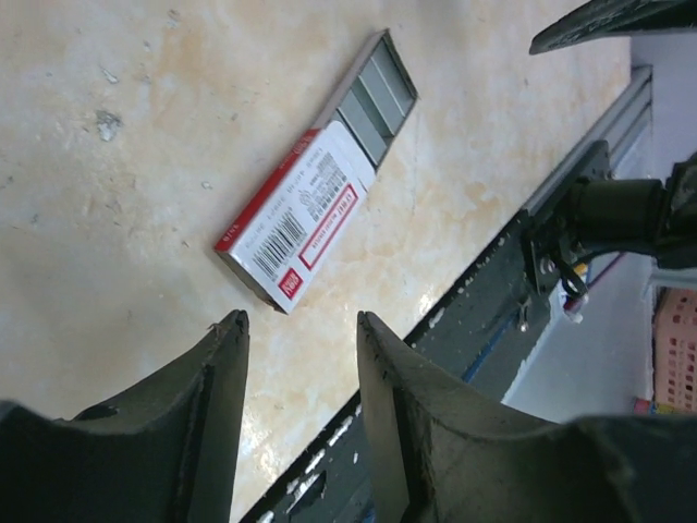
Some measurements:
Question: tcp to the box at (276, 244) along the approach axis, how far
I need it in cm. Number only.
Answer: 4.0

